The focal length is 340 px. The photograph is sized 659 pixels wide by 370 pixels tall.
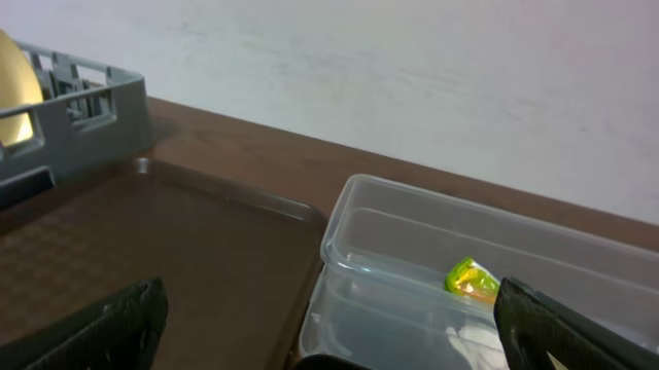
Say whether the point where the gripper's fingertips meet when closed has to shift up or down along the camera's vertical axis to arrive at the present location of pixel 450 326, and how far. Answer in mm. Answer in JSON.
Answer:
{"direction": "down", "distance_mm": 60}

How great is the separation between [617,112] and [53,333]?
2.235ft

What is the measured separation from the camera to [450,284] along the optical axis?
26.2 centimetres

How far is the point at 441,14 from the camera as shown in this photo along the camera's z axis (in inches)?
19.97

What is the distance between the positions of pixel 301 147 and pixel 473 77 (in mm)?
303

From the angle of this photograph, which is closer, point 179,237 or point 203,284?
point 203,284

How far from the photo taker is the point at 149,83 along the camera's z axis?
0.677 metres

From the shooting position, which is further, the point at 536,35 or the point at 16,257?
the point at 536,35

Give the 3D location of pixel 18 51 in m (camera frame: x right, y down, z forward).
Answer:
(-0.311, -0.133, 0.335)

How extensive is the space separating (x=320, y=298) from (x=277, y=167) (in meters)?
0.257

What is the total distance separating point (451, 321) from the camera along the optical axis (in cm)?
21.6

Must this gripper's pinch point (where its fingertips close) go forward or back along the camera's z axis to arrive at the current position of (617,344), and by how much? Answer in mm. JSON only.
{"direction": "back", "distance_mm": 35}

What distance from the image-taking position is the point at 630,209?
22.12 inches

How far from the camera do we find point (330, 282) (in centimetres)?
21.7

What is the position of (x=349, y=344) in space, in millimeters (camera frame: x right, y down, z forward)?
(17, 121, 249)

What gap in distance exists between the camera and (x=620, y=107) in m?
0.503

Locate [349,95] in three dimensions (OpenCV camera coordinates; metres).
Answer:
(0.041, -0.157, 0.592)

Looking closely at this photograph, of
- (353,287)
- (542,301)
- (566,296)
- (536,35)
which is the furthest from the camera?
(536,35)

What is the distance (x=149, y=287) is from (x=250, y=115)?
0.599 meters

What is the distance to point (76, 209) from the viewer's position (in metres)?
0.350

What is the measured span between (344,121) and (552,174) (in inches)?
14.60

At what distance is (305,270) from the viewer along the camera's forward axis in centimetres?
32.8

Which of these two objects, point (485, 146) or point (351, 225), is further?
point (485, 146)

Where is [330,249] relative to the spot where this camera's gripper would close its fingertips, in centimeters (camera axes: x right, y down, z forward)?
(0.3, 0.7, 11.7)

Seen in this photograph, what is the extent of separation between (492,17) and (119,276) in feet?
1.891

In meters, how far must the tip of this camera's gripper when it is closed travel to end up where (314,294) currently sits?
0.208

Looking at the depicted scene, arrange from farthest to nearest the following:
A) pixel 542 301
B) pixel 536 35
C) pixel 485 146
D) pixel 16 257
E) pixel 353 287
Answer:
1. pixel 485 146
2. pixel 536 35
3. pixel 16 257
4. pixel 353 287
5. pixel 542 301
